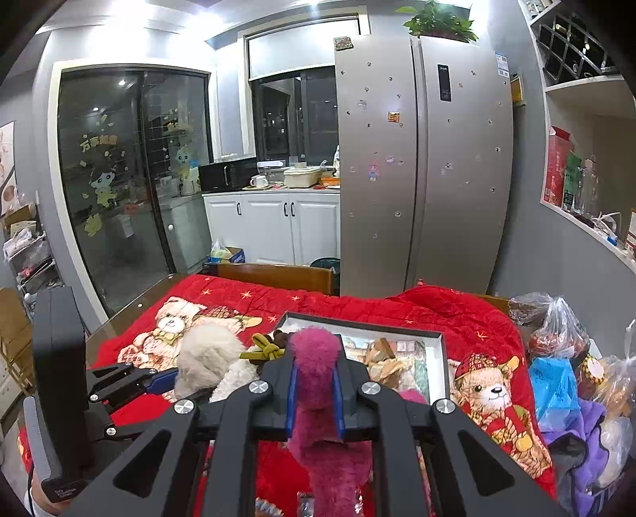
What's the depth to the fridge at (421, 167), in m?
1.012 m.
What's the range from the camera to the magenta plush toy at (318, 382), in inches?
3.7 in.
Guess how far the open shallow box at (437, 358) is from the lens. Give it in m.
0.378 m.
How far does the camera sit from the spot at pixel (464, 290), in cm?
121.4 cm.
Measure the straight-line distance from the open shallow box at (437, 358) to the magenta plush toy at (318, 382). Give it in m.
0.373 m.
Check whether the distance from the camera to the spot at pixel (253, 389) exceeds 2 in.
Yes.
